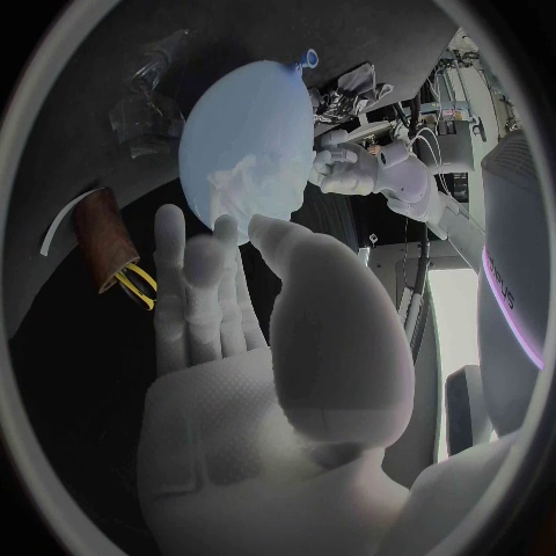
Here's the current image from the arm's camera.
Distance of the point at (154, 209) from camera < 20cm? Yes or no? No.
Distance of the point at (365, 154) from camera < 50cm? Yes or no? Yes.
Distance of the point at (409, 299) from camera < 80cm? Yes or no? Yes.
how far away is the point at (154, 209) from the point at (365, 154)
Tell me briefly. The 3D distance between the point at (365, 154) and the point at (154, 209) comes to 47.1cm.
